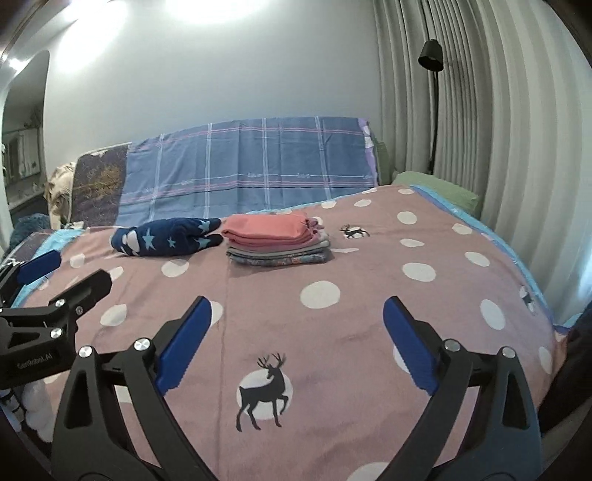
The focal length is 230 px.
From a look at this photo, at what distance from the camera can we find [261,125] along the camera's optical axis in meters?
1.16

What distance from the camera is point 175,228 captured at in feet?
1.66

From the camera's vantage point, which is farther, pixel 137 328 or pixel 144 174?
pixel 144 174

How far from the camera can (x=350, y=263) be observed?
0.46 meters

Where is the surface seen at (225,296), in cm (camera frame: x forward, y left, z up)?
(39.1, 13.2, -11.2)

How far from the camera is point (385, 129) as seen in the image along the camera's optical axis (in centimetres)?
140.5

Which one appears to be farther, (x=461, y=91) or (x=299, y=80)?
(x=299, y=80)

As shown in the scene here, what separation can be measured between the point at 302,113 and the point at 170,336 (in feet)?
4.78

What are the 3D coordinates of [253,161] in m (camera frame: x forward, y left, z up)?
(1.129, 0.226, 0.383)

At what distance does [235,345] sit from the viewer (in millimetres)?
293

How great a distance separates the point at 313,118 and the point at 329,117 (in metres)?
0.10

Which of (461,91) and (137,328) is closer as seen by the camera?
(137,328)

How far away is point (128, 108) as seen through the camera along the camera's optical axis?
3.345 feet

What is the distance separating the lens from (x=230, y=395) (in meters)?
0.22

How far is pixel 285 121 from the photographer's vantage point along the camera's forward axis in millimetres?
1187

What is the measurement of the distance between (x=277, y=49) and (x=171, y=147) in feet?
3.02

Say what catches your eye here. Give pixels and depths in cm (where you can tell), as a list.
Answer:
- green pillow (437, 188): 82.6 cm
- curtain (499, 129)
- black floor lamp (431, 55)

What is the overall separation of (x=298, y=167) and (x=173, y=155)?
0.70m
